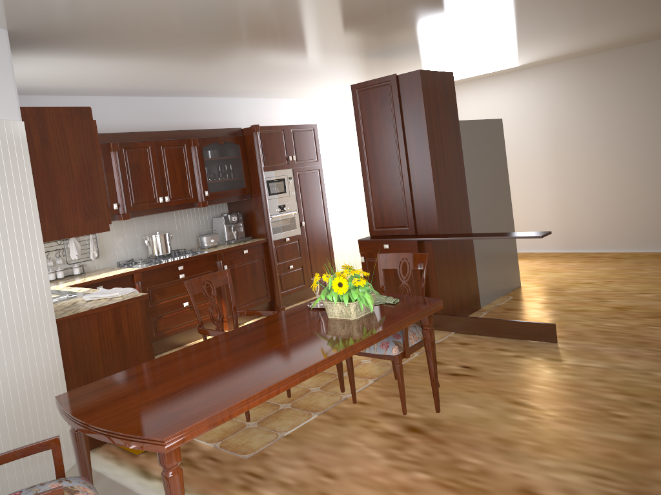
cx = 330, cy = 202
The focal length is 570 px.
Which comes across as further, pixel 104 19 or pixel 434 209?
pixel 434 209

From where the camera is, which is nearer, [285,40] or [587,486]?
[587,486]

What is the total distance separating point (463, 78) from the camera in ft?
25.1

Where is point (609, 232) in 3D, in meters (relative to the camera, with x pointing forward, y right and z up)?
(7.10, 3.47, -0.39)

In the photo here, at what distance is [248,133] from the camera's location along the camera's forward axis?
6.13m

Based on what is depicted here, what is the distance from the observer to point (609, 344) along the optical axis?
399 centimetres

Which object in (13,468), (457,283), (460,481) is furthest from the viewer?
(457,283)

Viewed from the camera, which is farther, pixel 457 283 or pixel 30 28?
pixel 457 283

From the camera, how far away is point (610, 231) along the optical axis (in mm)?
7087

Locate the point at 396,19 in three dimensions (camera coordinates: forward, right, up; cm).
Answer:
(399, 46, 128)

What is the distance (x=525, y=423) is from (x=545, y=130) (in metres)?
5.23

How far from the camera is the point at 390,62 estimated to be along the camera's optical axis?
18.8 ft

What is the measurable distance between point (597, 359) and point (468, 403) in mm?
1029

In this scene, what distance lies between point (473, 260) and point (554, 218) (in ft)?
9.31

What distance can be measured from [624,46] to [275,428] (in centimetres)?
596

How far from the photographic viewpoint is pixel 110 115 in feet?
18.2

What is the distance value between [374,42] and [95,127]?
2298mm

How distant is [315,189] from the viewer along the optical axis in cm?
679

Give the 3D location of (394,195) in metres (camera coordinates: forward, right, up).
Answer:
(5.05, 0.56, 0.06)

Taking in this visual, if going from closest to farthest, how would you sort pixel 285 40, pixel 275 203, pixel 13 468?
1. pixel 13 468
2. pixel 285 40
3. pixel 275 203

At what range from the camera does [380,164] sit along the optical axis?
5.10m

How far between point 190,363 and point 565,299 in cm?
403

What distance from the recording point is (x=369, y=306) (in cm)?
258
